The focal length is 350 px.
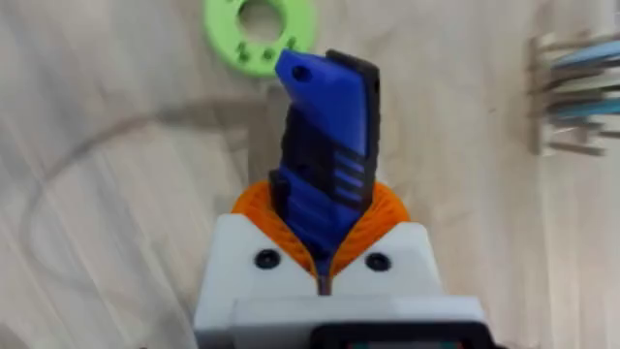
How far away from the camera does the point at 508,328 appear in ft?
1.52

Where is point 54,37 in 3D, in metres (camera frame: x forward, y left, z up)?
(0.265, 0.195, 0.099)

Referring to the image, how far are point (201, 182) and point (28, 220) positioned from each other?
0.443 feet

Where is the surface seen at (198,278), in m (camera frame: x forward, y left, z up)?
(0.331, 0.109, -0.102)

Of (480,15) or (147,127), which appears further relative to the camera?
(480,15)

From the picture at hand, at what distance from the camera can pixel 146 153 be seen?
297 millimetres

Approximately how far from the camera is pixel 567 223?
0.45 metres

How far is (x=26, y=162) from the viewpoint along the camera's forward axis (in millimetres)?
275

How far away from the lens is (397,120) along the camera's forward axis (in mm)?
357

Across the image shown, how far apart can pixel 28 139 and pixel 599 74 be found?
1.580ft

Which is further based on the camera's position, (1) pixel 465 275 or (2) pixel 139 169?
(1) pixel 465 275

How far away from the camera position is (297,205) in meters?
0.17

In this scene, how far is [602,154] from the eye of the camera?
1.369 ft

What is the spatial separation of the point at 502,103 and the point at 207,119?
31.2 centimetres

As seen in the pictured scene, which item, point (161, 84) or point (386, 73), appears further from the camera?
point (386, 73)

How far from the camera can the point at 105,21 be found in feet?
0.89

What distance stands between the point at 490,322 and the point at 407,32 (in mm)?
371
